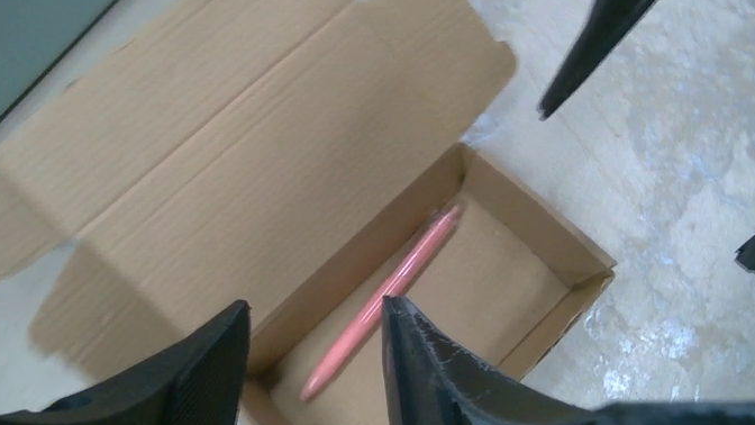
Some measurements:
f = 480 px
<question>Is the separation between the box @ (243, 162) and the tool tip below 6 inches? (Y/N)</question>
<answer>Y</answer>
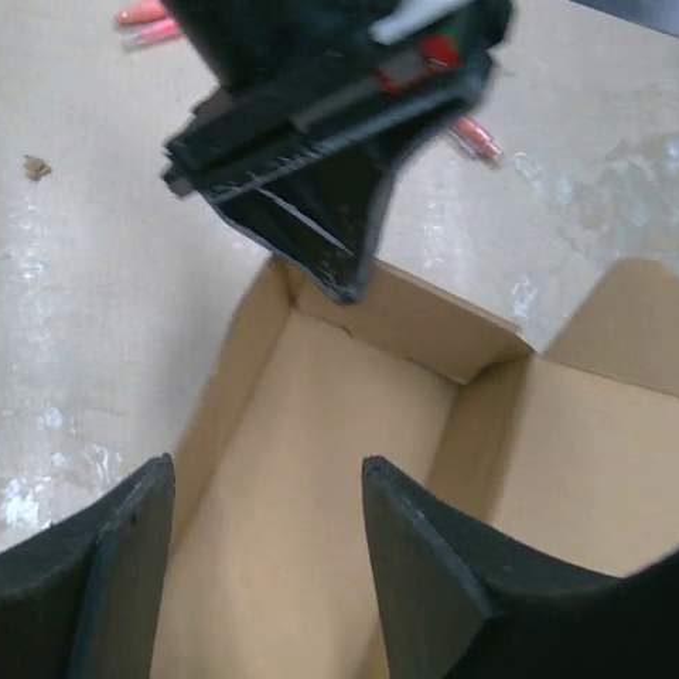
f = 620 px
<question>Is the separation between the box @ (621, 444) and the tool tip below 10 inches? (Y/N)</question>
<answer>Y</answer>
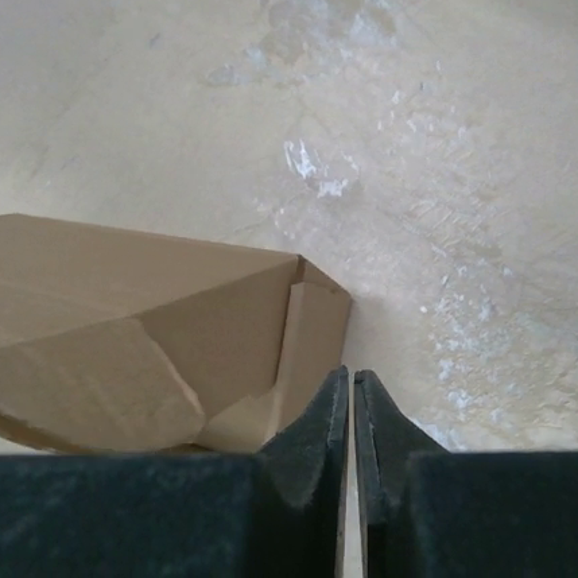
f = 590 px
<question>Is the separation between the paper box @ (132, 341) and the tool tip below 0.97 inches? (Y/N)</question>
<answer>N</answer>
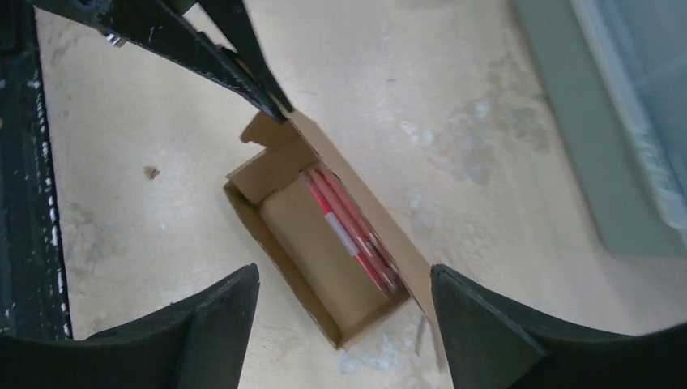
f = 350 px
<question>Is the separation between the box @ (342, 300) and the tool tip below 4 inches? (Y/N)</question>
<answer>N</answer>
